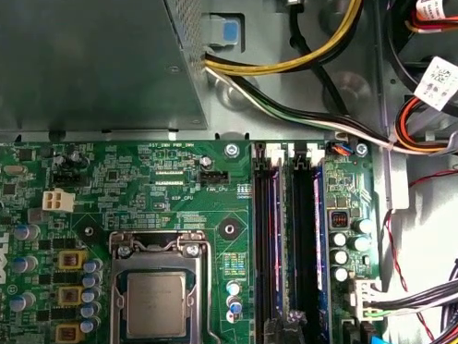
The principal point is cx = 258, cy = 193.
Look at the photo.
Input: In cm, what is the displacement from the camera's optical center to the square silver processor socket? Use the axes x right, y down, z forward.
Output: (-5.3, 5.2, 18.7)
